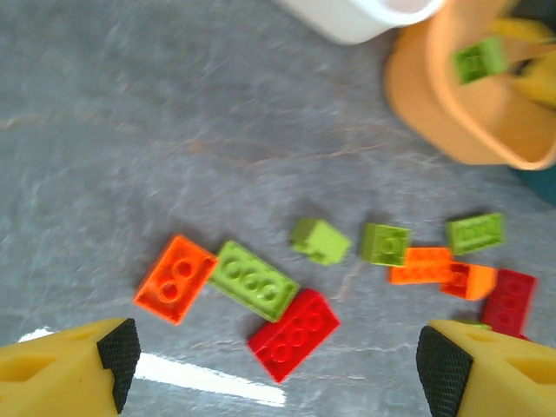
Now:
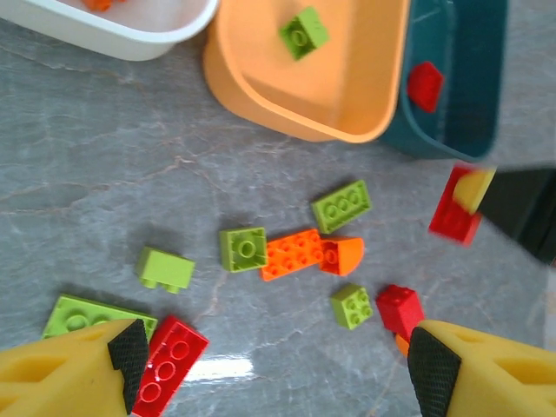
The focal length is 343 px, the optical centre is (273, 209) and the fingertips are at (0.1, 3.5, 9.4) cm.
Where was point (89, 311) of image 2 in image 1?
[243, 262]
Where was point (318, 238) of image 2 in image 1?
[448, 257]
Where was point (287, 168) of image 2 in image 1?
[431, 182]
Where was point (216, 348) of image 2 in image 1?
[334, 336]
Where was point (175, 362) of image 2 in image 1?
[307, 332]
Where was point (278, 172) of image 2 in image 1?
[422, 184]
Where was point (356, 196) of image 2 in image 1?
[490, 228]
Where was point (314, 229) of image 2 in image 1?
[446, 248]
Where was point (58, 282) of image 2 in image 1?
[228, 228]
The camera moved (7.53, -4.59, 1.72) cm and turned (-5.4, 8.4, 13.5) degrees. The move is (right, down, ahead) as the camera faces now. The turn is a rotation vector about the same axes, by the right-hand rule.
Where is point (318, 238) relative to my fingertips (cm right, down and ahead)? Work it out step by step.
Match in image 1: (448, 257)
Lens distortion: small
Corrected for the turn = (448, 257) rotated by (5.4, -8.4, -13.5) degrees = (391, 189)
Parallax in x = 391 − 318 = 73 px
Pixels from centre = 391 − 273 = 118 px
Depth = (focal length × move right − pixels from centre × move ahead) / parallax = (343 × 7.53 − 118 × 1.72) / 73 = (2582.79 − 202.96) / 73 = 2379.83 / 73 = 32.6 cm
Right of the camera = (x − centre x) × depth / focal length = (318 − 273) × 32.6 / 343 = 4.3 cm
Down from the camera = (y − centre y) × depth / focal length = (238 − 209) × 32.6 / 343 = 2.8 cm
From the fingertips = (right, down, depth) − fingertips = (4.3, 2.8, 32.6) − (0.1, 3.5, 9.4) = (4.2, -0.7, 23.2) cm
Would closing now pinch that exact spot? no
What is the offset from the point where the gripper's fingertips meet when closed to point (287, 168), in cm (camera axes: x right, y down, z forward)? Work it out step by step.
Match in image 1: (431, 182)
Lens distortion: small
Corrected for the turn = (431, 182) rotated by (5.4, -8.4, -13.5) degrees = (362, 122)
Parallax in x = 362 − 287 = 75 px
Pixels from centre = 362 − 273 = 89 px
Depth = (focal length × move right − pixels from centre × move ahead) / parallax = (343 × 7.53 − 89 × 1.72) / 75 = (2582.79 − 153.08) / 75 = 2429.71 / 75 = 32.4 cm
Right of the camera = (x − centre x) × depth / focal length = (287 − 273) × 32.4 / 343 = 1.3 cm
Down from the camera = (y − centre y) × depth / focal length = (168 − 209) × 32.4 / 343 = -3.9 cm
From the fingertips = (right, down, depth) − fingertips = (1.3, -3.9, 32.4) − (0.1, 3.5, 9.4) = (1.2, -7.4, 23.0) cm
Would closing now pinch that exact spot? no
